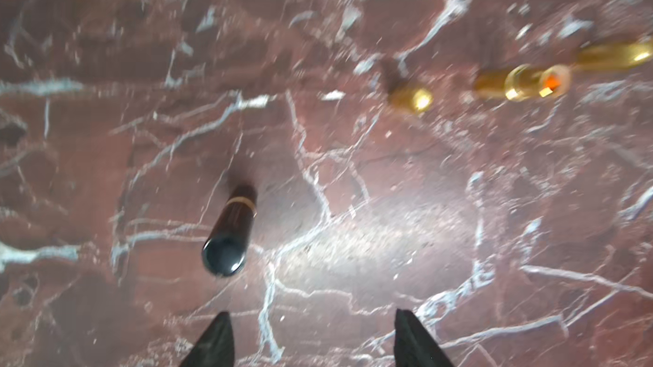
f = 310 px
L/R of the gold lipstick tube at (x=524, y=82) w.r.t. gripper: Right.
forward fingertip travel left to the gold lipstick tube at (x=524, y=82): 118 mm.
wrist cam up-down from the gripper's centerline to the gold lipstick tube at (x=524, y=82): 36 mm up.
